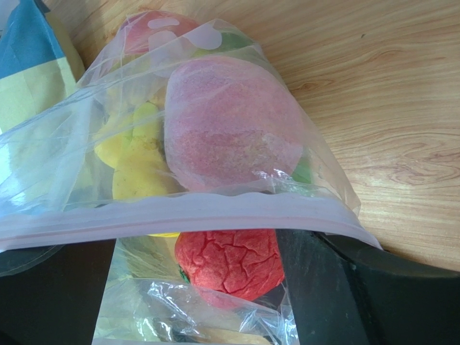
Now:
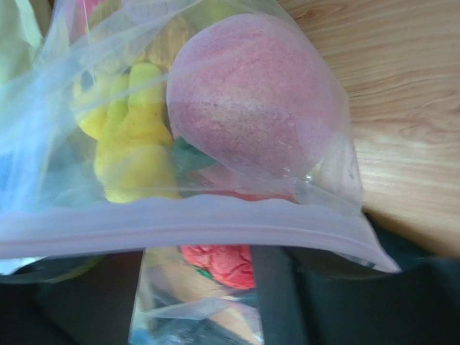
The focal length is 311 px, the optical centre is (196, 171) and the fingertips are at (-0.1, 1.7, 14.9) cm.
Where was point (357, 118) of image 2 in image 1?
[352, 166]
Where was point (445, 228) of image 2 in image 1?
[439, 257]
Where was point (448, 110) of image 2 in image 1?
[422, 159]
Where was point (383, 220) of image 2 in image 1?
[389, 251]
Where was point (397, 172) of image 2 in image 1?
[390, 209]
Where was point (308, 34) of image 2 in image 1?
[306, 101]
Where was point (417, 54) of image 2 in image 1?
[391, 116]
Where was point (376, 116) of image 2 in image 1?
[366, 164]
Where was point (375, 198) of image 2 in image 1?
[376, 233]
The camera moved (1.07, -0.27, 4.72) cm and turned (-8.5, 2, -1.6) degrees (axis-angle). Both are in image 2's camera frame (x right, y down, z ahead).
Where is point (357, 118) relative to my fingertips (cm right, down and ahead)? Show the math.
In image 1: (352, 166)
Lens distortion: small
With the camera's turn undone = (352, 166) rotated by (8.5, -2, 1.6) degrees = (341, 124)
Shift in x = 341 - 357 = -16 px
Pixels from centre = 341 - 196 = 145 px
Depth = (focal length * move right - pixels from centre * move ahead) / shift = (311 * 1.07 - 145 * 4.72) / (-16) = (332.77 - 684.4) / (-16) = -351.63 / (-16) = 22.0 cm
Right of the camera ~ 11.6 cm
Down from the camera ~ -3.8 cm
From the fingertips = (right, down, depth) - fingertips = (11.6, -3.8, 22.0) - (-0.1, 1.7, 14.9) = (11.7, -5.5, 7.1) cm
Would closing now pinch that exact spot? no
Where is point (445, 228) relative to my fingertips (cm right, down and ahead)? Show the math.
In image 1: (439, 257)
Lens distortion: small
With the camera's turn undone = (439, 257) rotated by (8.5, -2, 1.6) degrees = (413, 214)
Shift in x = 413 - 445 = -32 px
Pixels from centre = 413 - 196 = 217 px
Depth = (focal length * move right - pixels from centre * move ahead) / shift = (311 * 1.07 - 217 * 4.72) / (-32) = (332.77 - 1024.24) / (-32) = -691.47 / (-32) = 21.6 cm
Right of the camera ~ 17.6 cm
Down from the camera ~ 4.0 cm
From the fingertips = (right, down, depth) - fingertips = (17.6, 4.0, 21.6) - (-0.1, 1.7, 14.9) = (17.7, 2.3, 6.7) cm
Would closing now pinch that exact spot? no
